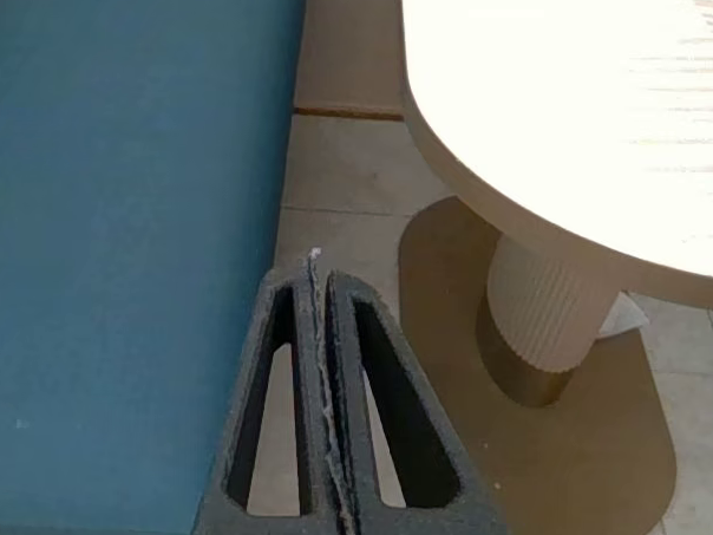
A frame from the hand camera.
sensor-to-bench near 117,181 distance (cm): 75
pixel 558,527 → the bench near 117,181 length (cm): 72
camera range to pixel 606,511 (cm): 106
pixel 694,253 or pixel 558,527 farther away: pixel 558,527
pixel 564,183 depth value (cm): 38
